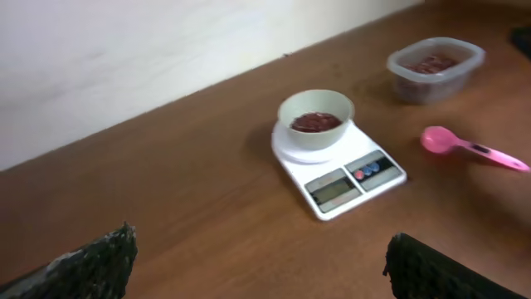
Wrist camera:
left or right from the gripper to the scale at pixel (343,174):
right
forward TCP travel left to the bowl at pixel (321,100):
40.5 centimeters
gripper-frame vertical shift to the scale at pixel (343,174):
down: 14.7 centimeters
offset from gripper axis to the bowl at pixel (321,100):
right: 10.0 centimeters, down: 6.2 centimeters
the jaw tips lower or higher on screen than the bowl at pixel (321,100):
lower
